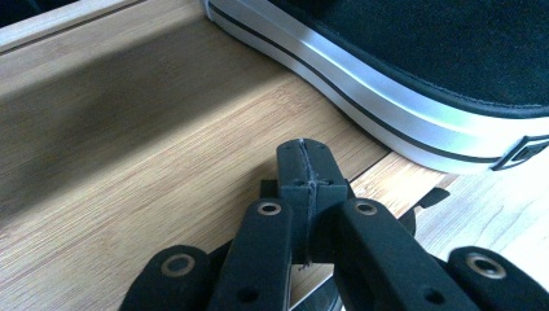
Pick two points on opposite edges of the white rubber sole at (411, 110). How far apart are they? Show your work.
Actual span ≈ 14.2 cm
Edge pixels: (235, 37), (515, 154)
Span in the image = √((515 − 235)² + (154 − 37)²) = 303 px
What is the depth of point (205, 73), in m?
0.151
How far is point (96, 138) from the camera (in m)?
0.131
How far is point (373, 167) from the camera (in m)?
0.113
